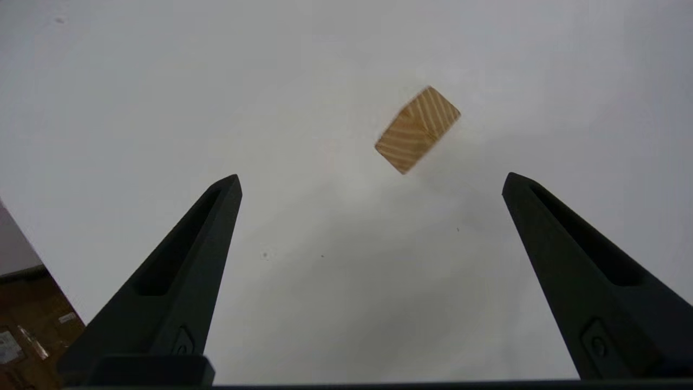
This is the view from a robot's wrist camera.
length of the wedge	49 millimeters
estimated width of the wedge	26 millimeters
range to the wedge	188 millimeters
